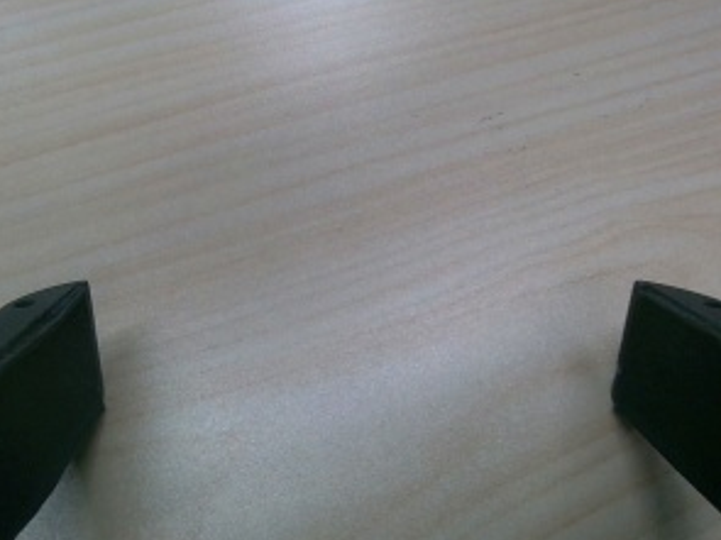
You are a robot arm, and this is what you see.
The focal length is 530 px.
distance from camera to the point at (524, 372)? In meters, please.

Around 0.131 m.

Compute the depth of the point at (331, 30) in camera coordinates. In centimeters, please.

Around 17.1 cm.

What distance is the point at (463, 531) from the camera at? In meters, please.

Around 0.115 m.

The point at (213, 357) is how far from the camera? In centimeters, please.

Around 12.3 cm.

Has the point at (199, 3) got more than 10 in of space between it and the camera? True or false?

False.

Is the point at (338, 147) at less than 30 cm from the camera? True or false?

True.

